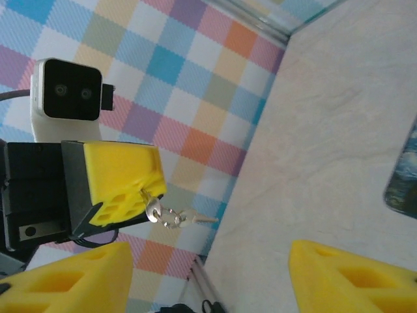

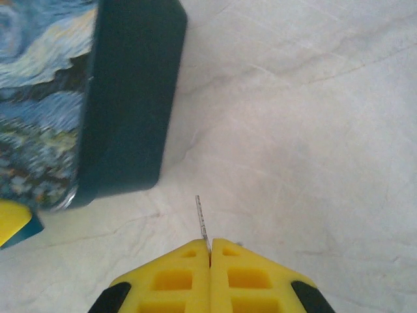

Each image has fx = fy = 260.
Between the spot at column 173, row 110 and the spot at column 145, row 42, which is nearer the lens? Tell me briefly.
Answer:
The spot at column 145, row 42 is the nearer one.
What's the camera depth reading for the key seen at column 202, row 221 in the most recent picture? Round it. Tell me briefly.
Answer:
Approximately 0.16 metres.
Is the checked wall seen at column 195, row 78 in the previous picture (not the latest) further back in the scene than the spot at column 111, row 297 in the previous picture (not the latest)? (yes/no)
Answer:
yes
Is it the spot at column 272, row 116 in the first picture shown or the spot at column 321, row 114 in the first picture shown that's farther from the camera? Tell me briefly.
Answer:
That's the spot at column 272, row 116 in the first picture shown.
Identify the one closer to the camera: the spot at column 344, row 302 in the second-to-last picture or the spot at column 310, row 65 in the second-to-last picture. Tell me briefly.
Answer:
The spot at column 344, row 302 in the second-to-last picture is in front.
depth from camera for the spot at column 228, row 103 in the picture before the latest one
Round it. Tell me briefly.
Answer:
Depth: 0.78 metres.
